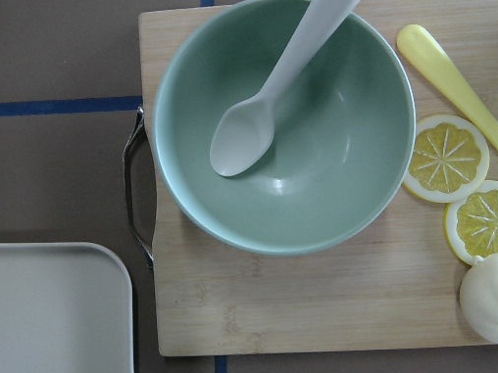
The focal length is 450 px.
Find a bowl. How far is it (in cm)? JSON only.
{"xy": [329, 173], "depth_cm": 27.5}
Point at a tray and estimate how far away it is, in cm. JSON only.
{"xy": [379, 291], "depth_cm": 30.5}
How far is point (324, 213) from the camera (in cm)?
25.8
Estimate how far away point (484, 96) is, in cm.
29.9
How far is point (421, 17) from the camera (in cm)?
30.2
